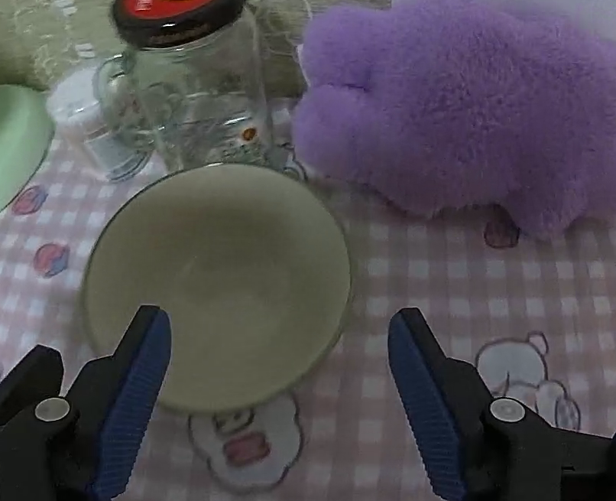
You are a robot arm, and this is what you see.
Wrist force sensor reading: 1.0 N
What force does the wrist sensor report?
1.0 N

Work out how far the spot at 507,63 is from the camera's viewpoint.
222 millimetres

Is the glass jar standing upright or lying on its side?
The glass jar is standing upright.

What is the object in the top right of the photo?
A fluffy purple plush toy

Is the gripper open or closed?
The gripper is open.

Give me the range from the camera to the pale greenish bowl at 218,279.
246 millimetres

